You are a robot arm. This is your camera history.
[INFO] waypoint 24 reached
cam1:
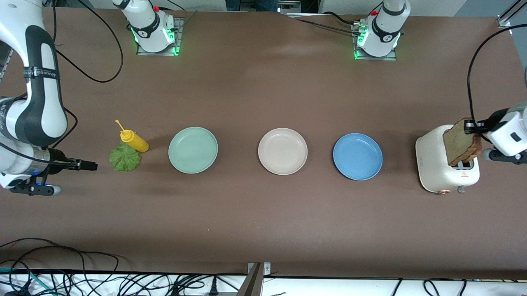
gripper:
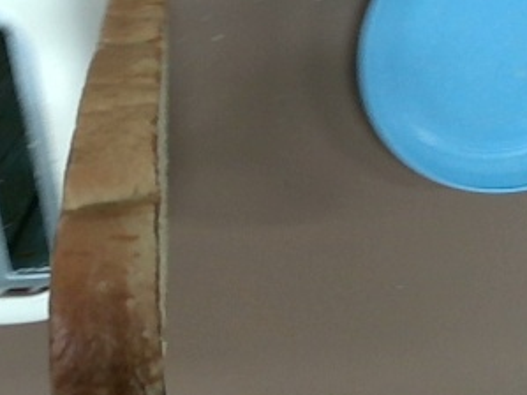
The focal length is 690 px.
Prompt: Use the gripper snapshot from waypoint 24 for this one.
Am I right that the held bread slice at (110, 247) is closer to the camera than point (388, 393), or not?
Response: yes

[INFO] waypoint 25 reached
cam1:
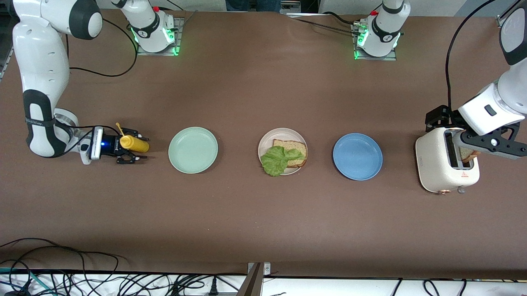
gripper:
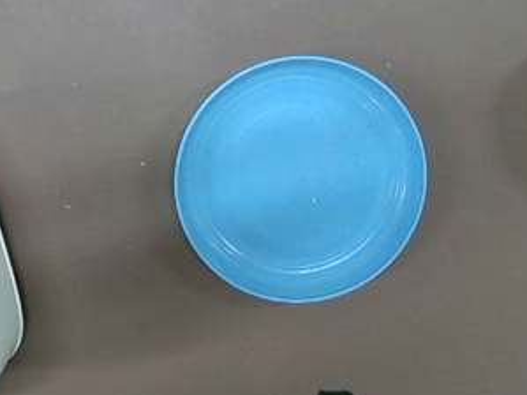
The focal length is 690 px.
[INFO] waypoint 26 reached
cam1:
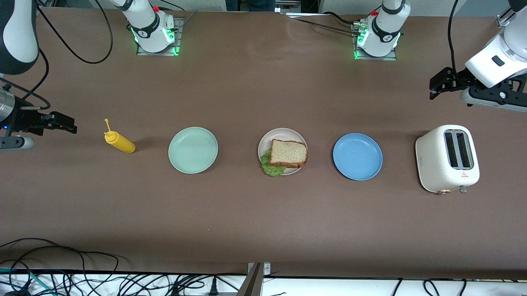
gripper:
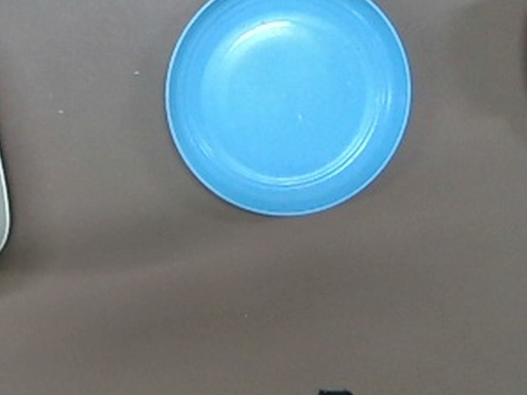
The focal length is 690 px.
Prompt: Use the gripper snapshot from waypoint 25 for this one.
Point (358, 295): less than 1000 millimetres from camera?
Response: yes

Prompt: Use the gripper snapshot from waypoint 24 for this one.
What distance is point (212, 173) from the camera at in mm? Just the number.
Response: 502

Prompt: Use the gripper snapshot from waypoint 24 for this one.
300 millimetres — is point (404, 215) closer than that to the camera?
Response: no

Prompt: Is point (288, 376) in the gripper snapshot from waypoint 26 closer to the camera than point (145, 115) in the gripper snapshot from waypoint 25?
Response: no

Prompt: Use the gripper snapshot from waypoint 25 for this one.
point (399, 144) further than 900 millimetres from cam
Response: no

